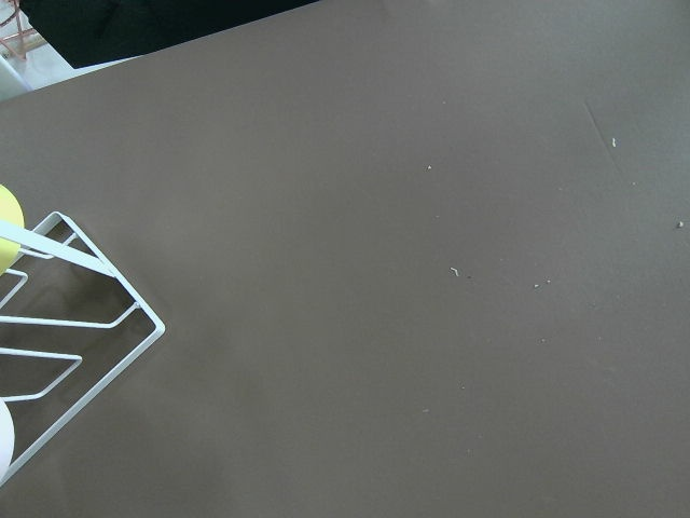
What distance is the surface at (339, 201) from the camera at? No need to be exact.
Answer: I'd estimate 41 cm.
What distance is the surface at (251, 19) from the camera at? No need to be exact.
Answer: I'd estimate 46 cm.
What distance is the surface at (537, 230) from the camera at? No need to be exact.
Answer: I'd estimate 39 cm.
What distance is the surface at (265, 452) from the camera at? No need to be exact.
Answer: I'd estimate 37 cm.
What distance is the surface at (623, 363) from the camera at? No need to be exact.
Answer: I'd estimate 37 cm.
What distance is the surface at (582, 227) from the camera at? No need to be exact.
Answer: I'd estimate 39 cm.
